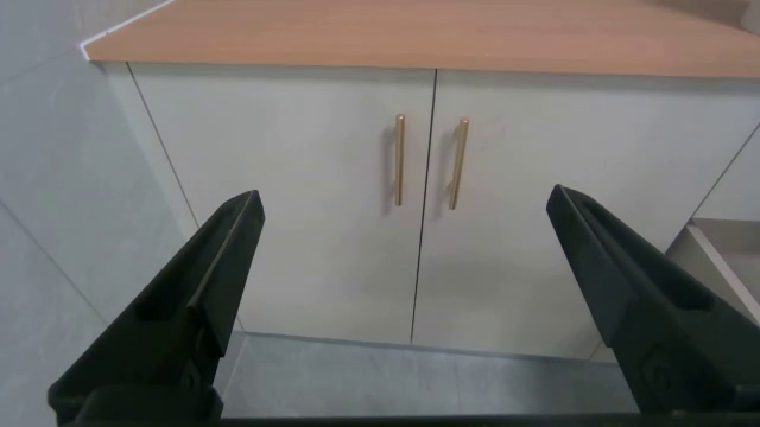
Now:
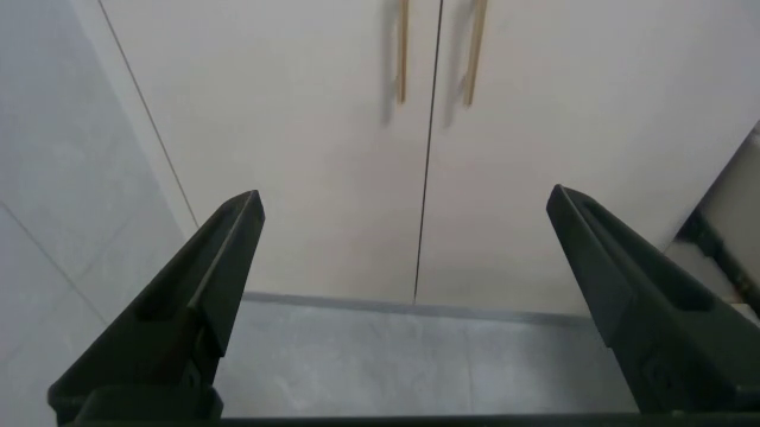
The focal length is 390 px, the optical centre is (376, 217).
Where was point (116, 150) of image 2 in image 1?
[158, 230]
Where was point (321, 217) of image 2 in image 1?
[329, 277]
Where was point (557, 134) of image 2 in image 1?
[529, 224]
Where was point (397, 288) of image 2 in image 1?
[395, 331]
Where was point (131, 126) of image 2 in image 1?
[168, 207]
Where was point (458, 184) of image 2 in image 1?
[447, 256]
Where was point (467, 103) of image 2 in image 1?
[451, 207]
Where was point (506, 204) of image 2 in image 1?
[488, 272]
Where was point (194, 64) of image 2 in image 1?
[225, 167]
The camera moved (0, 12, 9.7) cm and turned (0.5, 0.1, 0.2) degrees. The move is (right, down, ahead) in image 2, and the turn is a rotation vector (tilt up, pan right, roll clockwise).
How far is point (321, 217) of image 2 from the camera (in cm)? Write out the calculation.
Match in image 1: (329, 277)
Lens distortion: small
Corrected for the turn = (329, 277) rotated by (-0.5, -0.1, -0.2) degrees = (328, 281)
Disparity in y = 281 - 217 = 64 px
Pixels from centre = 281 - 217 = 64 px
Depth = (focal length * move down - pixels from centre * move ahead) / disparity = (390 * 12 - 64 * 9.7) / 64 = (4680 - 620.8) / 64 = 4059.2 / 64 = 63.4 cm
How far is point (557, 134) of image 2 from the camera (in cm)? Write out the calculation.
Match in image 1: (529, 224)
Lens distortion: small
Corrected for the turn = (529, 224) rotated by (-0.5, -0.1, -0.2) degrees = (528, 227)
Disparity in y = 227 - 134 = 93 px
Pixels from centre = 227 - 217 = 10 px
Depth = (focal length * move down - pixels from centre * move ahead) / disparity = (390 * 12 - 10 * 9.7) / 93 = (4680 - 97) / 93 = 4583 / 93 = 49.3 cm
